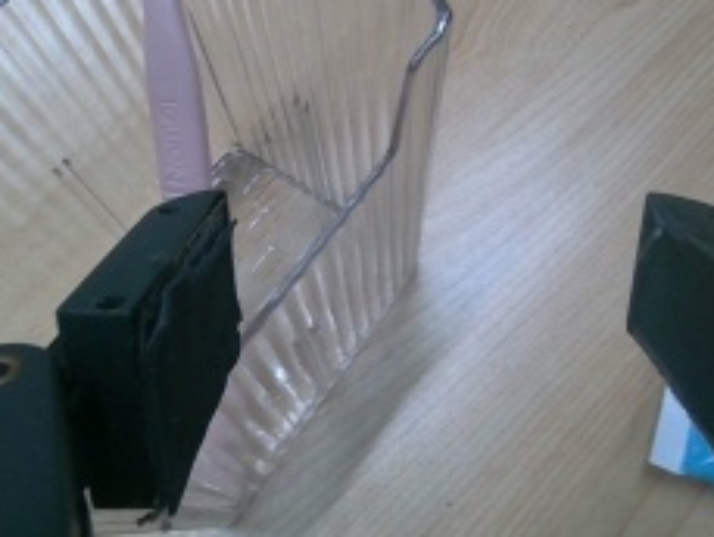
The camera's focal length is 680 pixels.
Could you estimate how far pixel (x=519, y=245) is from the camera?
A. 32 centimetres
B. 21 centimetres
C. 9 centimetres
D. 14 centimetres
B.
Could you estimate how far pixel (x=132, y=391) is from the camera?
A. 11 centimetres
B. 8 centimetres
B.
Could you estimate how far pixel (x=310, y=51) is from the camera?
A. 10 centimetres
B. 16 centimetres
B.
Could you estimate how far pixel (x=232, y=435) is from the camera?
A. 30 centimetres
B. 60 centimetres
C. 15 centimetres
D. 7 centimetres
C.
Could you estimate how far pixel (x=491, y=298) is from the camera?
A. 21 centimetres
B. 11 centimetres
A.
